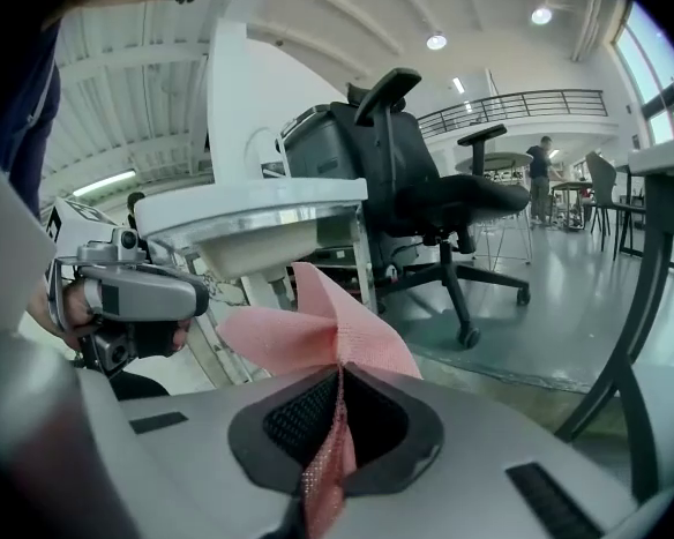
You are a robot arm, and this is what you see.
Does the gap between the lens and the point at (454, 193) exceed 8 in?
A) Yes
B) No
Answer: A)
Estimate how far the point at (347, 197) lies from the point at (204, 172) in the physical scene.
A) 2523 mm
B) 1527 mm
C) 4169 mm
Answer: C)
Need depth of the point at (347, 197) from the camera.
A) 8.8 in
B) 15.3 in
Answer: B)
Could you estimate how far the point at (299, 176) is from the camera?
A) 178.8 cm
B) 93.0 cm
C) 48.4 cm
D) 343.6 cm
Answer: B)
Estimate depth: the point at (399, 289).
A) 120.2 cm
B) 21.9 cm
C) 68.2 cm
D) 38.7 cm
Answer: C)
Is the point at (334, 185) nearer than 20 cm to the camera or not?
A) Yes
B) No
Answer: B)
